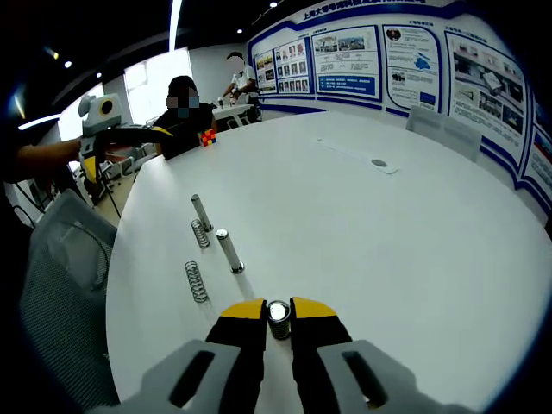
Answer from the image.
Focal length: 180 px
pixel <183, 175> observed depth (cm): 42.8
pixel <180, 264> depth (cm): 20.4
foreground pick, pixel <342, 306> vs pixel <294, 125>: pixel <342, 306>
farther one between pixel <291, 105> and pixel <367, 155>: pixel <291, 105>
